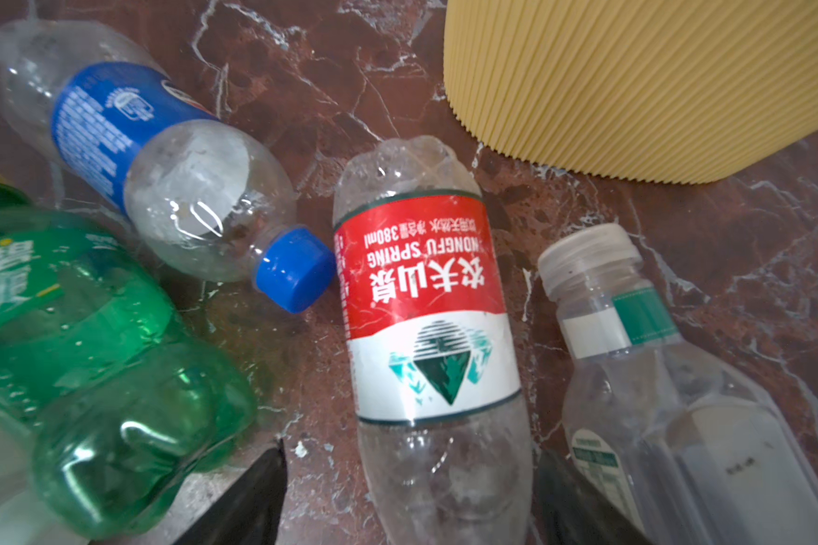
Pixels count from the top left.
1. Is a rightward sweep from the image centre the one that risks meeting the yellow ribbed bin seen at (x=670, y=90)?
Yes.
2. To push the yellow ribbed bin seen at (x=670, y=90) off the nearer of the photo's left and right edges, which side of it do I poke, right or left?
Left.
